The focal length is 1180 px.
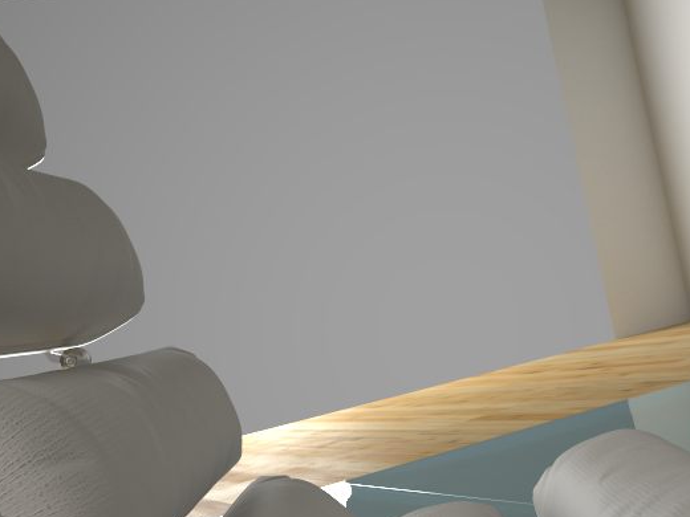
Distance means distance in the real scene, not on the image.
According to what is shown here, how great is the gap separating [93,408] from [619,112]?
7.34m

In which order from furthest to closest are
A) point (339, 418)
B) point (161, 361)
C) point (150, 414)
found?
point (339, 418)
point (161, 361)
point (150, 414)

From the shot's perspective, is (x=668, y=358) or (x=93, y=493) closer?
(x=93, y=493)

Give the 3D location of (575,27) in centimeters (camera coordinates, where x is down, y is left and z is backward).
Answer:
(-150, -149, -754)

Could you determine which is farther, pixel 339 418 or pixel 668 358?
pixel 339 418

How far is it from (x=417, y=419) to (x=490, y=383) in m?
1.11

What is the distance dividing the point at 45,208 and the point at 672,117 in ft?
23.6

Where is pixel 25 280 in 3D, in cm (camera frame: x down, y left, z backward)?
(1, 18, -69)

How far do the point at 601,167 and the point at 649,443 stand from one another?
682cm

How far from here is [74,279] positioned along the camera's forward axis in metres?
0.80

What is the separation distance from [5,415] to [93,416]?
0.07 meters

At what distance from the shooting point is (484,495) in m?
2.91

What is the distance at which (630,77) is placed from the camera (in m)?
7.67

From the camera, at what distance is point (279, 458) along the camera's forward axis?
483 centimetres

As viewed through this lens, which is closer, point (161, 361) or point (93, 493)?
point (93, 493)

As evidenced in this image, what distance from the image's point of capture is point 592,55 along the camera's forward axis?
757 cm

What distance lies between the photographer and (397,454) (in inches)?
162

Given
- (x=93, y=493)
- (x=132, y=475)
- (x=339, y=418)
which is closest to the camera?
(x=93, y=493)

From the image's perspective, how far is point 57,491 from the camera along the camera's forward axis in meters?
0.52

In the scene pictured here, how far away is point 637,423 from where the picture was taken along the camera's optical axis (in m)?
3.54

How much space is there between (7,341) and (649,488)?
41cm

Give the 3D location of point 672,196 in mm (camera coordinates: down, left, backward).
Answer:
(-408, -2158, -7620)

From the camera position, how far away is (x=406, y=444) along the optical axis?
4315 millimetres
